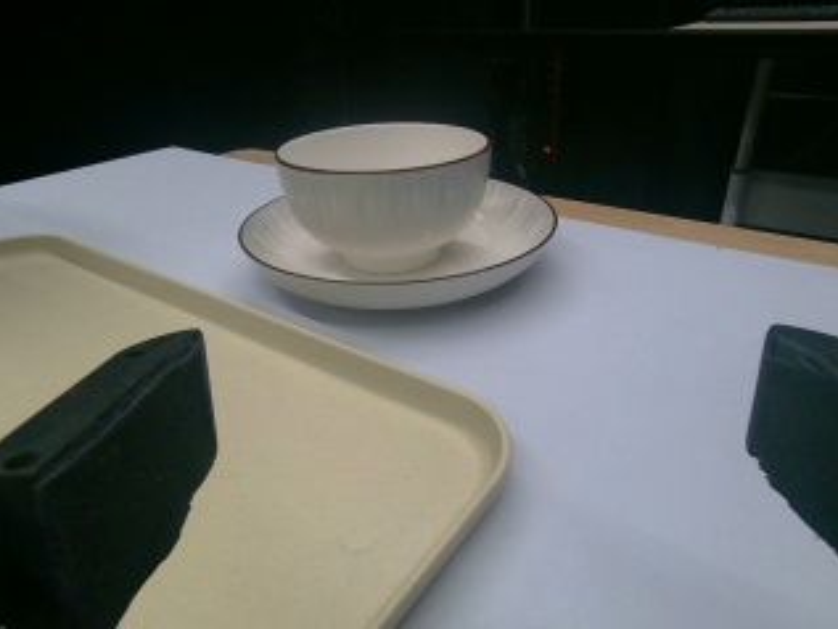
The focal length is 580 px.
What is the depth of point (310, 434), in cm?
21.1
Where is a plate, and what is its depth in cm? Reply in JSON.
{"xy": [498, 244], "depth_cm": 35.0}
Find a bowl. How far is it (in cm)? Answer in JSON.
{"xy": [381, 181], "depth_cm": 26.4}
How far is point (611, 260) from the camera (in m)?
0.348
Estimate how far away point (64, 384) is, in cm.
24.4
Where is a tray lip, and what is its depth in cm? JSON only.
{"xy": [109, 265], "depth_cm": 33.6}
